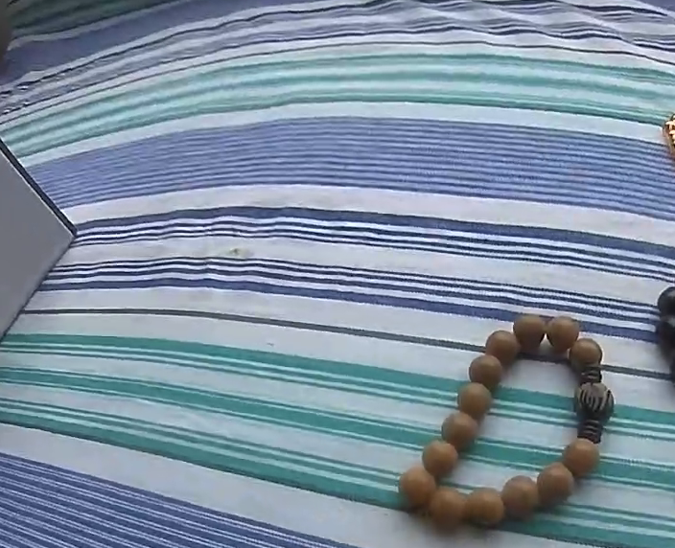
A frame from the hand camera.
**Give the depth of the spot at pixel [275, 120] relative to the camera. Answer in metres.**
The camera is 0.318 metres from the spot at pixel [275, 120].

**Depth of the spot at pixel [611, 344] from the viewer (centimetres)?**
The spot at pixel [611, 344] sits about 18.9 centimetres away.

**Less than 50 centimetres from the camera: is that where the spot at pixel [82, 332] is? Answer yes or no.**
Yes.

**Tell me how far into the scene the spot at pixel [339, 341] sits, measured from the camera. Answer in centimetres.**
Maybe 21.8 centimetres.

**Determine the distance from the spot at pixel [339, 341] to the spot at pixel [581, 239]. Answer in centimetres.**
Straight line: 10.2 centimetres.

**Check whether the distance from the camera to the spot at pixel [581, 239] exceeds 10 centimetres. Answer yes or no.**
Yes.

